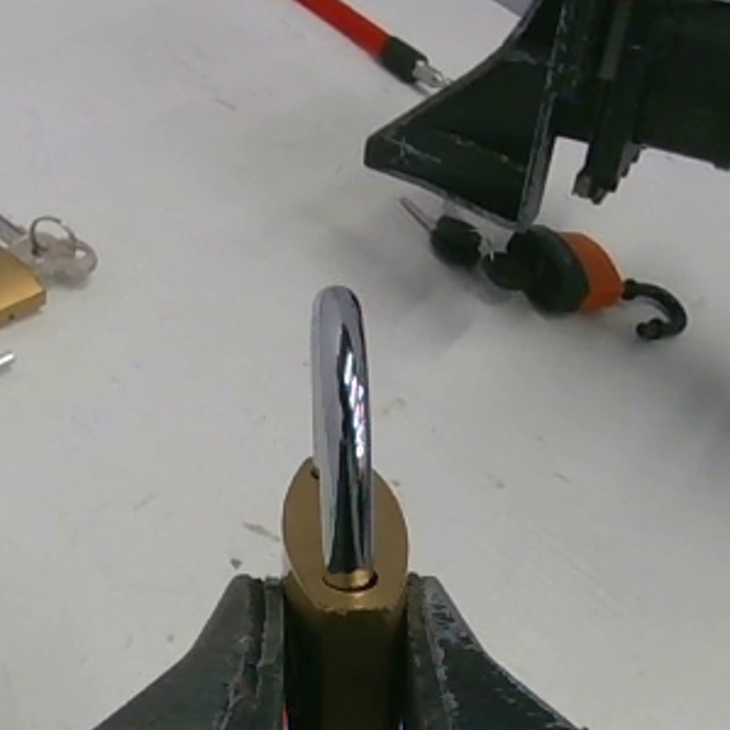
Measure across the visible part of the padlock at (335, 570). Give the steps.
True size ≈ 1.5 cm
Edge pixels: (289, 570), (406, 570)
Size in pixels = 406 − 289 = 117 px
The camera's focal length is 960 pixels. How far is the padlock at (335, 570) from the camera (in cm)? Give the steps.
Depth = focal length × true size / size in pixels = 960 × 1.5 / 117 = 12.3 cm
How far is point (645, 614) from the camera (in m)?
0.35
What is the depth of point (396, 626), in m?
0.12
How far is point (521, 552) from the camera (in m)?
0.35
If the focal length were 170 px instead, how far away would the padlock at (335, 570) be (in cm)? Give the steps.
Depth = focal length × true size / size in pixels = 170 × 1.5 / 117 = 2.2 cm
